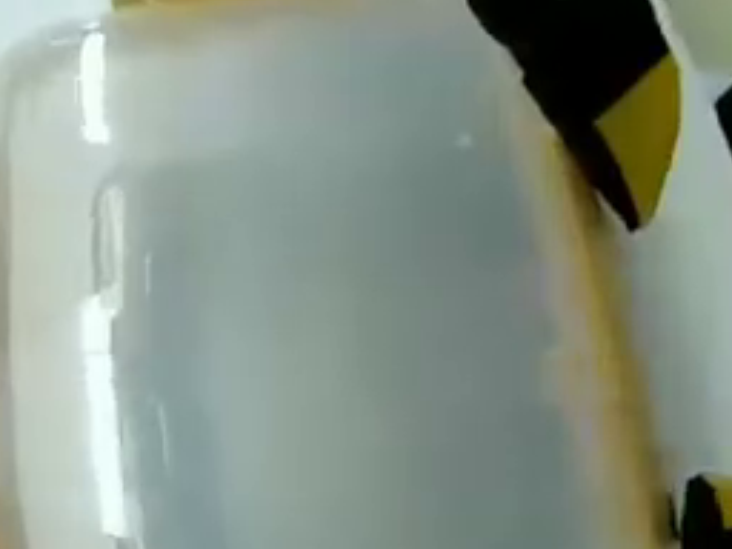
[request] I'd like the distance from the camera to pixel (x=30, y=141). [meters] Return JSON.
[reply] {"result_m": 0.211}
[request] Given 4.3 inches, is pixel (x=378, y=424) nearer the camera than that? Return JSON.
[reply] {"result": false}
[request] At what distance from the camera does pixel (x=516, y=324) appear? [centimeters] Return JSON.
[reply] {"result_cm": 19.9}
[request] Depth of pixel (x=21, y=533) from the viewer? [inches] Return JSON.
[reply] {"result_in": 6.6}
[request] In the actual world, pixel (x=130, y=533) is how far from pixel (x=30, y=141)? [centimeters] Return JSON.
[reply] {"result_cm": 15.5}
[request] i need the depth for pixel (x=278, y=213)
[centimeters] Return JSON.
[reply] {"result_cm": 20.8}
